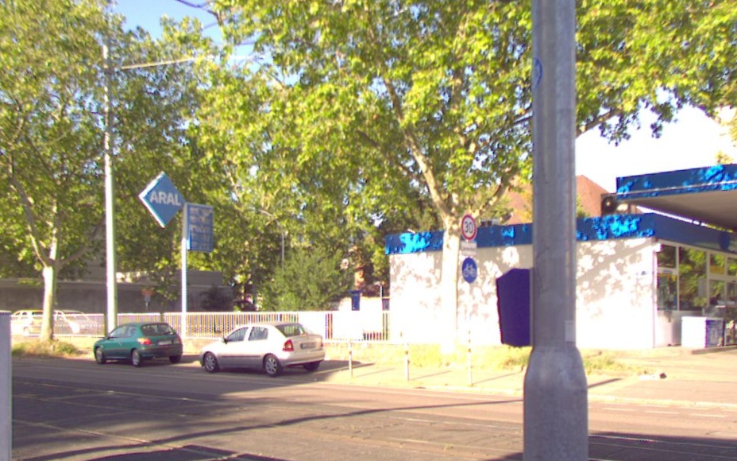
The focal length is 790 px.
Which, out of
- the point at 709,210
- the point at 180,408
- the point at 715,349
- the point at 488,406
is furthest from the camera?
the point at 709,210

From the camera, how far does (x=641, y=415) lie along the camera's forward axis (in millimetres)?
11978

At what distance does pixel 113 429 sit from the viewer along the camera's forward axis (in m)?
9.43

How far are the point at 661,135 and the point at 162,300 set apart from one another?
123 feet

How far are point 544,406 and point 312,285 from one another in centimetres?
1920

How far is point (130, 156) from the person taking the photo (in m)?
32.6

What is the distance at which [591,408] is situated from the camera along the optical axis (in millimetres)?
12950

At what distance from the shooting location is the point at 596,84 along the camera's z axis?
6.43 feet

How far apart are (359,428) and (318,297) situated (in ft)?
73.6

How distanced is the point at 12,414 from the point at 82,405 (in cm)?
787

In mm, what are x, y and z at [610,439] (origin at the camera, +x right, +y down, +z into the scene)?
(2651, 2227, 8615)

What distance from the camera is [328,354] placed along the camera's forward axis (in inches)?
991

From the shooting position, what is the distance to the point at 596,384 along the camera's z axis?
17.0 m

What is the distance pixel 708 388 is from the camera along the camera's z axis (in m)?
15.8

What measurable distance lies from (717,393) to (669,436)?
707 cm

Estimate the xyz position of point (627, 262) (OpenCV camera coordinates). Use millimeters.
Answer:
(7592, 953, 23469)

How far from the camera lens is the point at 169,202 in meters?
30.9

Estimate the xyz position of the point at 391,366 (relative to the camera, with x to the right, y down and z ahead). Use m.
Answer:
(0.63, 3.67, 21.84)

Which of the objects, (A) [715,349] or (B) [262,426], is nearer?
(B) [262,426]

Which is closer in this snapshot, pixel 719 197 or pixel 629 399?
pixel 629 399

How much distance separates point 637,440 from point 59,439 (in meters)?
6.46

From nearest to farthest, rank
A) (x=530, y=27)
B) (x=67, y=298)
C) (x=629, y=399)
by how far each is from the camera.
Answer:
(x=530, y=27) → (x=629, y=399) → (x=67, y=298)

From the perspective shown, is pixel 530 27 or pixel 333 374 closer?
pixel 530 27
